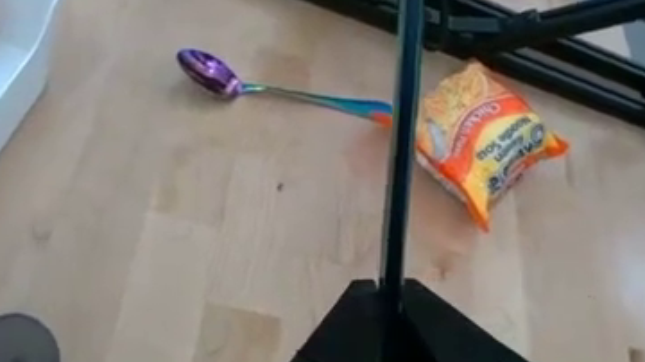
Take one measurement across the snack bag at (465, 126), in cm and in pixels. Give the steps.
Real span ≈ 9.8 cm
Endpoints: (430, 91), (517, 178)
Span in pixels = sqrt((517 - 430)^2 + (178 - 91)^2) = 123 px
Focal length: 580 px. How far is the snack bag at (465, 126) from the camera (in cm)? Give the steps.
Depth = focal length * real span / span in pixels = 580 * 9.8 / 123 = 46.2 cm
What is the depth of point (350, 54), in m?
0.489
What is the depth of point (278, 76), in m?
0.449
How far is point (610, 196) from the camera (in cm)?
53.0
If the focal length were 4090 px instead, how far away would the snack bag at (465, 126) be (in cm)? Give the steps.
Depth = focal length * real span / span in pixels = 4090 * 9.8 / 123 = 325.9 cm
